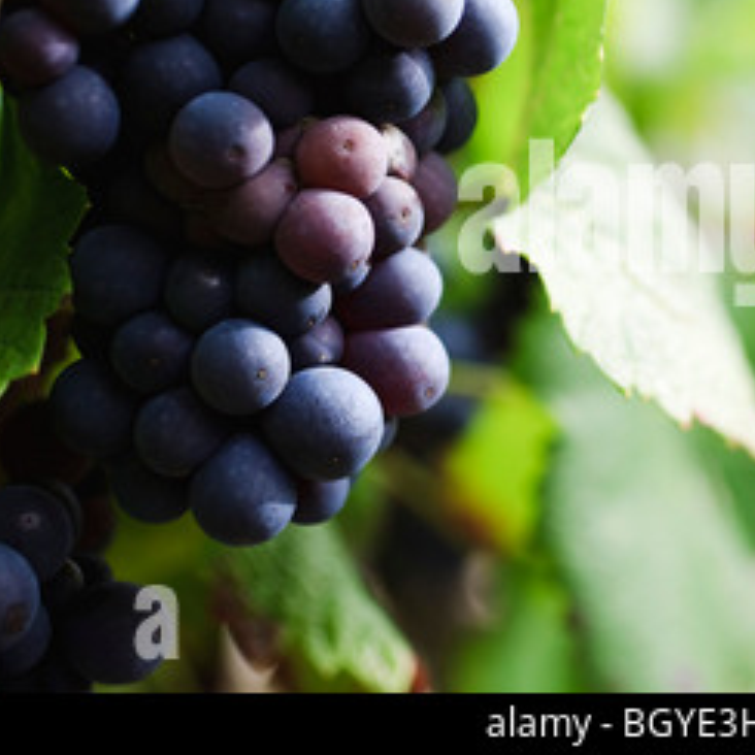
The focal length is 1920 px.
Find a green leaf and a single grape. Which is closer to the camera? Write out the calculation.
Green leaf: at (657, 549), depth ≈ 35.7 cm
Single grape: at (323, 422), depth ≈ 21.8 cm
Compare the depths: 21.8 < 35.7
Closer: single grape
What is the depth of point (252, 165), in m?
0.215
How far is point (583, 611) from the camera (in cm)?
33.7
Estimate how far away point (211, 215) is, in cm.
22.0
